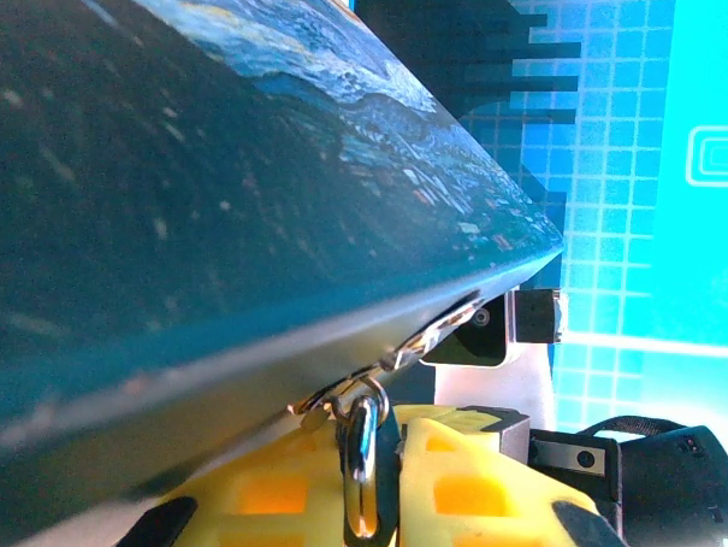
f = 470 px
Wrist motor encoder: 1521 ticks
Q1. Compared with pixel (402, 296), is pixel (519, 357) farther from the camera? Return JSON.
A1. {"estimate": true}

Q2. Give the depth of the thin metal shackle at (360, 457) relative to the camera. Report lengths in centimetres. Return JSON.
A2. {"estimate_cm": 7.1}

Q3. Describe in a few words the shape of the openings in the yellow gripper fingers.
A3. Roughly rectangular, with rounded corners

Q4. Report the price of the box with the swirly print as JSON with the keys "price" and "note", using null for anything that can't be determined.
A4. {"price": null, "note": "The price can't be told from the photo."}

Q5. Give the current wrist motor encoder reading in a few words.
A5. 1521 ticks

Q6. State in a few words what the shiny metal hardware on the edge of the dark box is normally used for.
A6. Fastening the box shut

